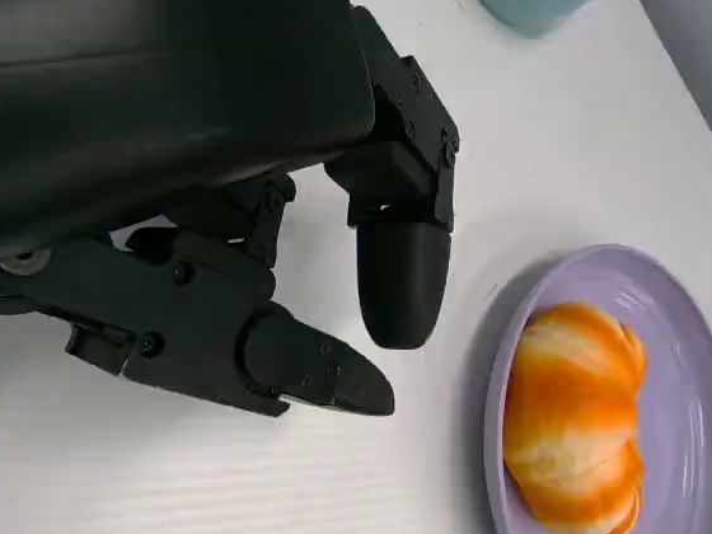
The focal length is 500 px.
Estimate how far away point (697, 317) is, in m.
0.291
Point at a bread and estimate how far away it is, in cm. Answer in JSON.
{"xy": [574, 460], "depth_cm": 19.7}
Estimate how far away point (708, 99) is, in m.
0.415
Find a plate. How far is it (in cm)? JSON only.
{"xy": [689, 524], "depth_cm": 27.8}
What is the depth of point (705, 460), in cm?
29.2
